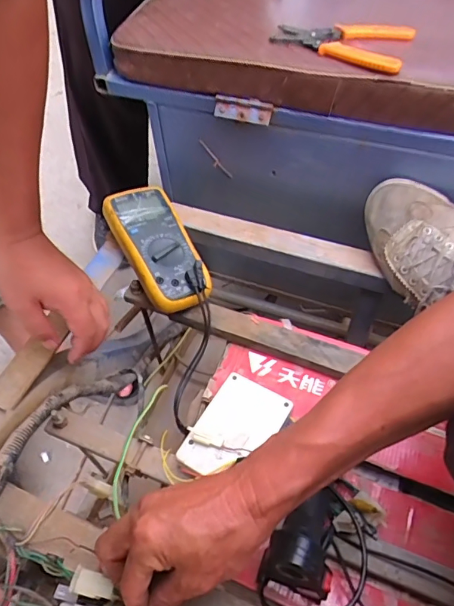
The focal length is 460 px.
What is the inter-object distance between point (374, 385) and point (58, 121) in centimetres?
132.5

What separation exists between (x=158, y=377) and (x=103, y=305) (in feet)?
0.95

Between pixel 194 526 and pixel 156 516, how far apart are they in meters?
0.03

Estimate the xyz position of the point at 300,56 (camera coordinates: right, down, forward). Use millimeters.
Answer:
(80, -269, 500)

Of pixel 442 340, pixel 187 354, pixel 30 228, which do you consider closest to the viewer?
pixel 442 340

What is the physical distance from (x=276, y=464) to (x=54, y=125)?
1.33 meters

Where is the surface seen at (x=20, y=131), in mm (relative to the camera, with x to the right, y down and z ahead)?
(-191, -159, 424)

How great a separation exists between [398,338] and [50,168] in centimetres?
128.9

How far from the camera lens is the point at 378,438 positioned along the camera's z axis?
0.32 m

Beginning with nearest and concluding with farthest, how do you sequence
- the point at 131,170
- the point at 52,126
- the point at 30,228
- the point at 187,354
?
the point at 30,228, the point at 187,354, the point at 131,170, the point at 52,126

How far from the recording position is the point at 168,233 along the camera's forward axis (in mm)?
583

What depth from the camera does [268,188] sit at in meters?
0.65

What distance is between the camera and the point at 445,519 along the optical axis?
17.54 inches

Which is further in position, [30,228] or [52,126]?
[52,126]

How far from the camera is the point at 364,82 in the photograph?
1.595 feet

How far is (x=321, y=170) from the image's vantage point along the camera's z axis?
59.0cm

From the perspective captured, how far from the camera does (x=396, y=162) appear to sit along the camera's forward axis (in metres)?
0.54

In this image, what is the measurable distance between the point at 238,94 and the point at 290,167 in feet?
0.38

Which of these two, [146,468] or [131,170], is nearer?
[146,468]

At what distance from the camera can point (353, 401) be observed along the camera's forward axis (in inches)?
12.80

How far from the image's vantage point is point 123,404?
94.7 centimetres

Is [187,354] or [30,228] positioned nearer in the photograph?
[30,228]

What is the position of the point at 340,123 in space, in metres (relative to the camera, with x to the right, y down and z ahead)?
(0.130, -0.207, 0.527)
